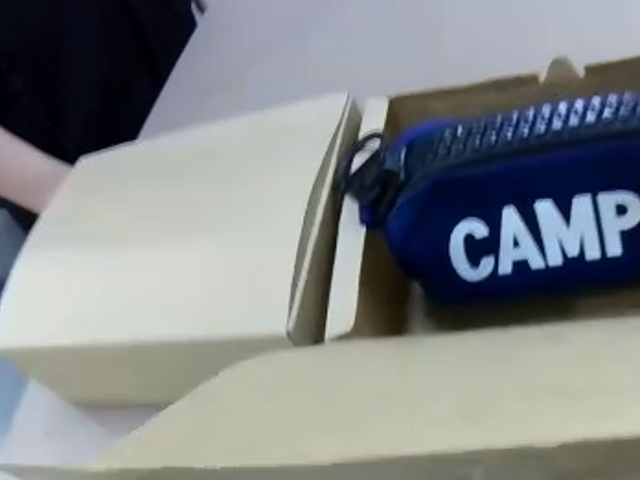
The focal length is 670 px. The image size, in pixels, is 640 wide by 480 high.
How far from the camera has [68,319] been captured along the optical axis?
1.311 feet

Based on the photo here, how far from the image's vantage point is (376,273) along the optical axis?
0.351 meters

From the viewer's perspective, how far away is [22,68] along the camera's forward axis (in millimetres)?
690

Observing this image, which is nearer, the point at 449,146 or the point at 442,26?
the point at 449,146

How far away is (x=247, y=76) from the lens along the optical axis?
681 millimetres

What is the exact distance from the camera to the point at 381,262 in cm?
36.0

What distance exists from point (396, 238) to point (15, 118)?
551mm

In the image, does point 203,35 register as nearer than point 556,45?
No

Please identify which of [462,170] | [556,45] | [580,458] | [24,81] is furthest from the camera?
[24,81]

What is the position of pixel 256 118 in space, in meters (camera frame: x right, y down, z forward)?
(-0.043, -0.084, 0.452)

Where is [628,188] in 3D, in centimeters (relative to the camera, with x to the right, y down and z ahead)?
(14.8, -2.8, 29.9)

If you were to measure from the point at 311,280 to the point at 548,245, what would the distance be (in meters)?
0.127

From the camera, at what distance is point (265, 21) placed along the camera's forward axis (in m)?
0.745

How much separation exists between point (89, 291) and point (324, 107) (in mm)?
190

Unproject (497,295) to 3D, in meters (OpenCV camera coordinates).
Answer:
(0.098, 0.029, 0.358)

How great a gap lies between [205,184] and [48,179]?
1.059ft

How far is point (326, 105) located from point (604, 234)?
0.193 meters

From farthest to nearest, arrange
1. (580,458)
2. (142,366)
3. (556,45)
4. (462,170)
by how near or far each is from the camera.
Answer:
(556,45), (142,366), (462,170), (580,458)

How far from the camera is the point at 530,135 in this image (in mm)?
295

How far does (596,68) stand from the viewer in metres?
0.381

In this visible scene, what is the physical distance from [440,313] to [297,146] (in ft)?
0.437

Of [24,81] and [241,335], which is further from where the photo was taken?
[24,81]

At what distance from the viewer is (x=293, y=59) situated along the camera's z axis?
0.667 meters
